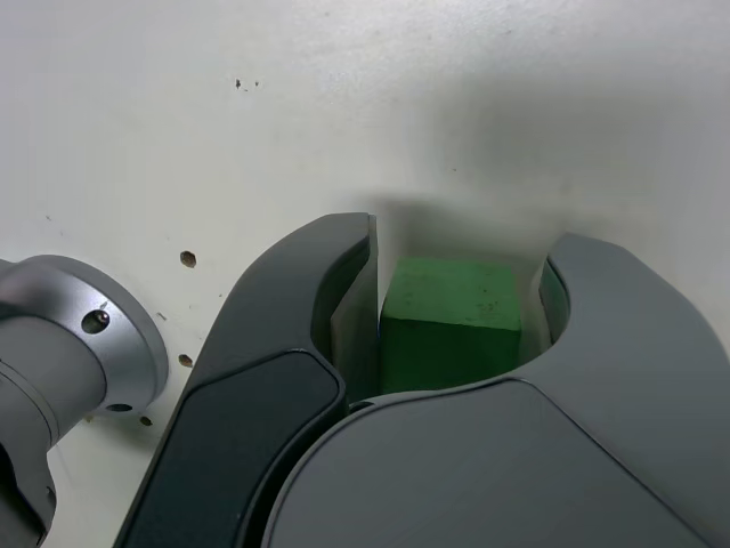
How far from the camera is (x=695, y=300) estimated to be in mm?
168

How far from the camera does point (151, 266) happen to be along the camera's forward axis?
8.85 inches

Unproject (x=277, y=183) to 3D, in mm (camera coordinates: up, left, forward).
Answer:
(38, 35, 187)

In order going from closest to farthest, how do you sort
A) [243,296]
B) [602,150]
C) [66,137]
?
1. [243,296]
2. [602,150]
3. [66,137]

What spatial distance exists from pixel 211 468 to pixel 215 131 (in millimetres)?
154

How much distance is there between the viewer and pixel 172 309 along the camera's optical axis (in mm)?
235

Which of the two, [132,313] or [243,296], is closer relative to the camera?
[243,296]

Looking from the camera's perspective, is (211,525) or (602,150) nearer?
(211,525)

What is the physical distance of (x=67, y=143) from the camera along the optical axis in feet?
0.663

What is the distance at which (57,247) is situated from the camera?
0.234m

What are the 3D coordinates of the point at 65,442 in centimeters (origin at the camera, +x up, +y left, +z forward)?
(-12.3, 21.8, 32.5)

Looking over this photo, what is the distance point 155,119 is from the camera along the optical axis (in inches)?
7.33

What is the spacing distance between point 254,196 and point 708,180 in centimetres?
16.9

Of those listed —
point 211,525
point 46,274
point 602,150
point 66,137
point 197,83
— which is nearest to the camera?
point 211,525

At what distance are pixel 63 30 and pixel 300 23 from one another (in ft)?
0.332

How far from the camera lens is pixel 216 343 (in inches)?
3.12

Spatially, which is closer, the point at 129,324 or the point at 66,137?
the point at 66,137

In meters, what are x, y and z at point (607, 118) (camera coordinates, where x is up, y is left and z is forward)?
(0.052, -0.082, 0.147)

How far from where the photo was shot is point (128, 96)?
0.184 meters

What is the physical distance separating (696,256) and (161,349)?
252 mm

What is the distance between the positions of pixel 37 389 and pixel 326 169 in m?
0.173

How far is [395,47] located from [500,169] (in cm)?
5.7

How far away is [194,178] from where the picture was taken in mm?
195
